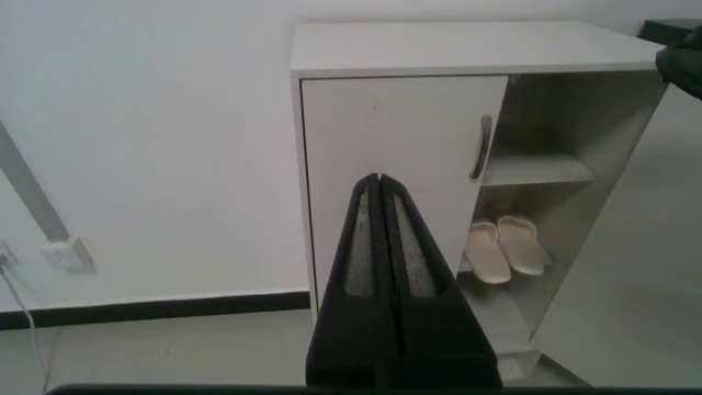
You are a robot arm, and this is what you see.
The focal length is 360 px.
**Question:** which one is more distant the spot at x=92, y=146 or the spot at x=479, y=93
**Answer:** The spot at x=92, y=146.

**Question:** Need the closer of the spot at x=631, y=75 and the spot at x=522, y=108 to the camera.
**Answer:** The spot at x=631, y=75.

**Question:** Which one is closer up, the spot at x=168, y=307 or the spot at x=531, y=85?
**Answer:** The spot at x=531, y=85.

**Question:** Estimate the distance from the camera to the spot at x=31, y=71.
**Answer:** Approximately 54.3 cm.

